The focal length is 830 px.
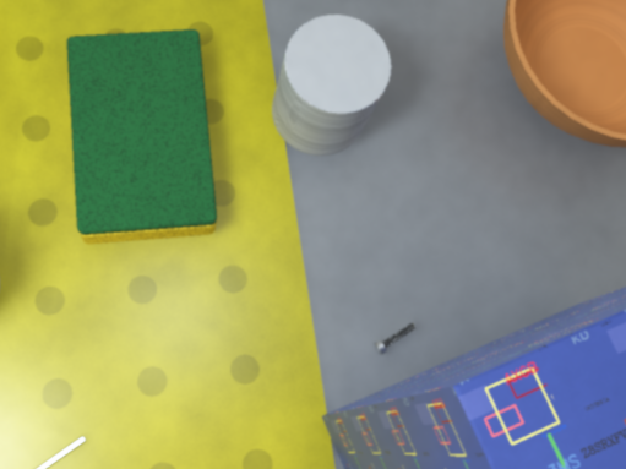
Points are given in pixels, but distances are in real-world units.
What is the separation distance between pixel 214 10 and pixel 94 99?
3.86 inches

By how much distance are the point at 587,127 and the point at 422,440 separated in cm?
22.9

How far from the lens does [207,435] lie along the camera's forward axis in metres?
0.420

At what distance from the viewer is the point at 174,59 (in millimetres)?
440

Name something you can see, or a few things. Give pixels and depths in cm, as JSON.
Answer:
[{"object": "cylinder", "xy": [330, 83], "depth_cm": 41.1}, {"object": "sponge", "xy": [140, 136], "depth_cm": 42.6}]

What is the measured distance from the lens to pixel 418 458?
0.933 ft

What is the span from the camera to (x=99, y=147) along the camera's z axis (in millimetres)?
422

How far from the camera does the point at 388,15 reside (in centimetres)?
49.8

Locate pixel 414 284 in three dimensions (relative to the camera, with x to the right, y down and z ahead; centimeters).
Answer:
(5.5, 2.7, 45.8)

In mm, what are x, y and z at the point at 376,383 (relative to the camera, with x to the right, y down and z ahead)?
(33, 79, 442)

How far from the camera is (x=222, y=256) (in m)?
0.445

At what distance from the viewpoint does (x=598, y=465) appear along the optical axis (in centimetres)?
22.4

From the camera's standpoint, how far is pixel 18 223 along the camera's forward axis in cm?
43.2
